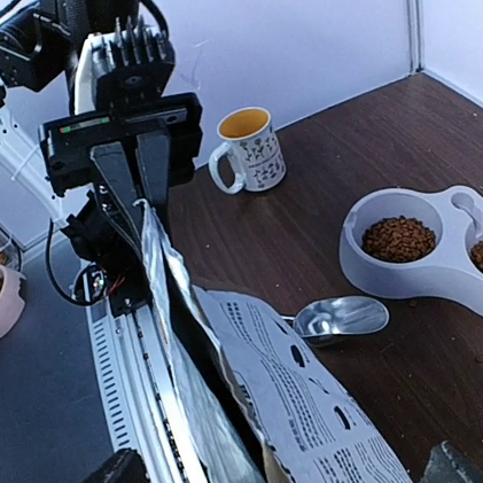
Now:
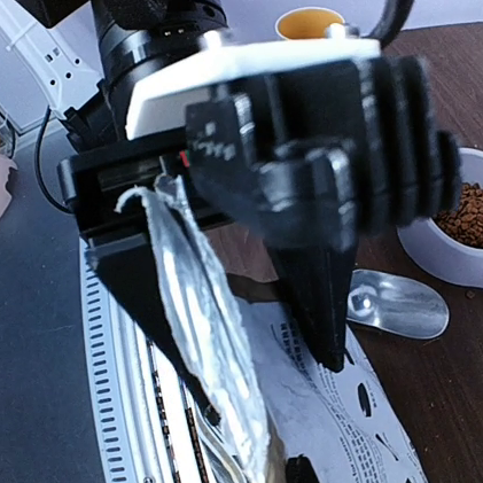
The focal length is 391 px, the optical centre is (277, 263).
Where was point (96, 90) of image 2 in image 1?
[87, 198]
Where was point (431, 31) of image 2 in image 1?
[351, 103]
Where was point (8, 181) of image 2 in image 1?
[20, 289]
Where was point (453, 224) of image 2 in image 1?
[384, 251]
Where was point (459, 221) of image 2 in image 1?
[388, 248]
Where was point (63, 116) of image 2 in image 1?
[66, 223]
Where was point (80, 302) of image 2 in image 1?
[96, 375]
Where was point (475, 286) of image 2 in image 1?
[415, 296]
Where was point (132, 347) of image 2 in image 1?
[143, 402]
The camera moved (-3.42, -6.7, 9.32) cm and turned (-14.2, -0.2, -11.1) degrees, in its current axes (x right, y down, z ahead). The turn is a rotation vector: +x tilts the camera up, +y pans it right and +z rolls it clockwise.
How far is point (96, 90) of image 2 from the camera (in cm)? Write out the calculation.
Same point in image 1: (87, 198)
Lens distortion: too large to triangulate
Depth ≈ 36.0 cm
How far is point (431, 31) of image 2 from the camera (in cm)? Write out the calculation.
Same point in image 1: (351, 103)
Lens distortion: too large to triangulate
Depth ≈ 56.2 cm
